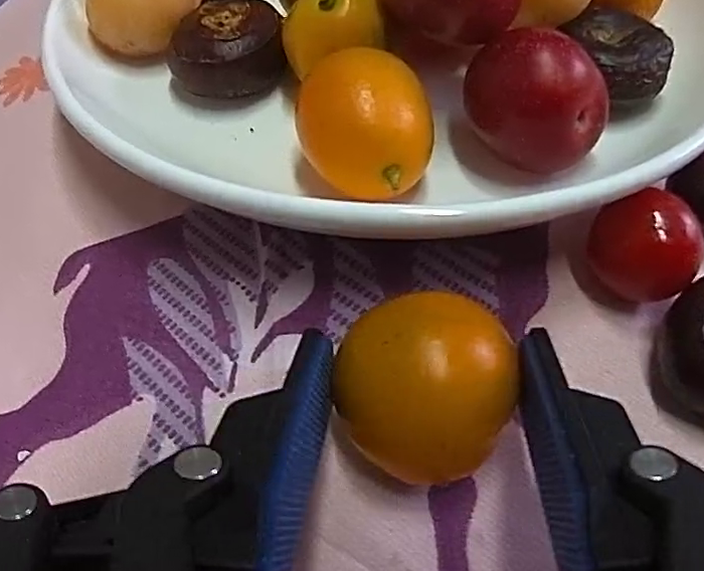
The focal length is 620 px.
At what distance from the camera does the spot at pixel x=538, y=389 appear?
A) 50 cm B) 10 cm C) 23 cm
B

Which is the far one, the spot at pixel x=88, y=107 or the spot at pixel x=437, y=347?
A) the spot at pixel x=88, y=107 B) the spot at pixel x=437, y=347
A

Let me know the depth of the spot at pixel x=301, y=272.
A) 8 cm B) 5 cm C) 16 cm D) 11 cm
C

